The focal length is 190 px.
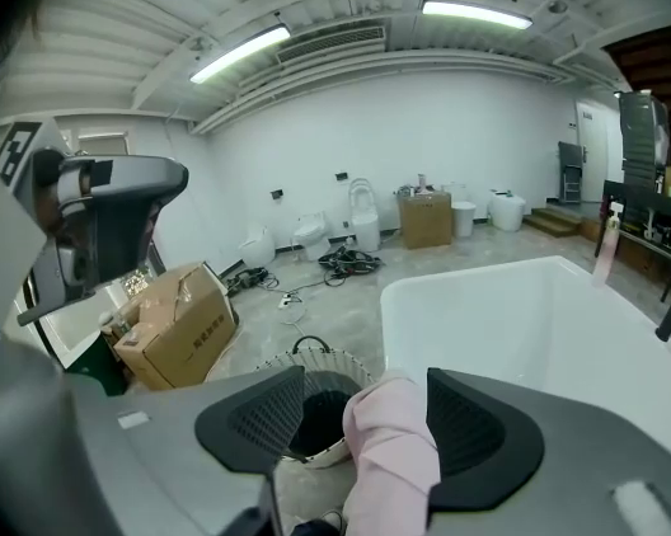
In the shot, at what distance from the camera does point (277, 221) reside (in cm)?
329.7

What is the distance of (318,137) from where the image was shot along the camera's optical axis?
101.83 inches

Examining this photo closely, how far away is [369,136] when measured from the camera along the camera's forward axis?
243.5 cm

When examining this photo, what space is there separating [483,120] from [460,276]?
3.129 m

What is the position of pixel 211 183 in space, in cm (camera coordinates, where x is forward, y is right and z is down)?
(292.3, -214.4, -143.5)

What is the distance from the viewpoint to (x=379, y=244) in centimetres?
250.6

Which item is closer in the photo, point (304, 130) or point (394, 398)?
point (394, 398)

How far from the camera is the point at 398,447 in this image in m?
0.182

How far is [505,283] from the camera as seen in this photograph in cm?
49.4

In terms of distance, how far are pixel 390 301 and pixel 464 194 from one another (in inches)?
105.25

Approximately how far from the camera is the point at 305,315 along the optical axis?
1.539 meters

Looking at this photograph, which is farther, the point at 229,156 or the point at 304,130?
the point at 229,156

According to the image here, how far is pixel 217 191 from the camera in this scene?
120.08 inches

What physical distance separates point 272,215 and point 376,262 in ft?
7.141

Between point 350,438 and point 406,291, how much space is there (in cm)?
43.3

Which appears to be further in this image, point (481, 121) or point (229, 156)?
point (229, 156)

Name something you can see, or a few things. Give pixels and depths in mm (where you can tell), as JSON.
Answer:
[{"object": "basket", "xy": [325, 361], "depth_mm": 638}, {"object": "cloth", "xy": [394, 466]}]

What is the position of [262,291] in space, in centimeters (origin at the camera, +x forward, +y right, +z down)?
(217.8, -85.0, 26.7)
